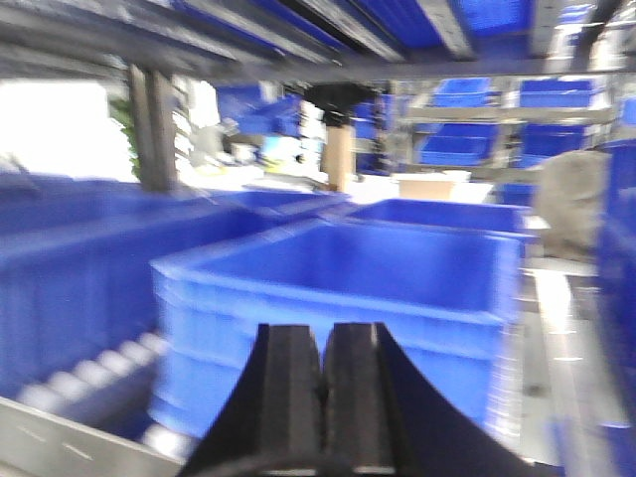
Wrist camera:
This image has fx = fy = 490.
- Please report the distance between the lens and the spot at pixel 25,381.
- Roughly 53.6 centimetres.
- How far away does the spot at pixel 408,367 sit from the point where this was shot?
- Its depth is about 10.0 centimetres.
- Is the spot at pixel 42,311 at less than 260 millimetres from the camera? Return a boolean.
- False
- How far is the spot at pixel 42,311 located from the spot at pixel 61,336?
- It's about 4.1 centimetres.
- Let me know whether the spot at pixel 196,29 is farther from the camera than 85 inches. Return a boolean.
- False
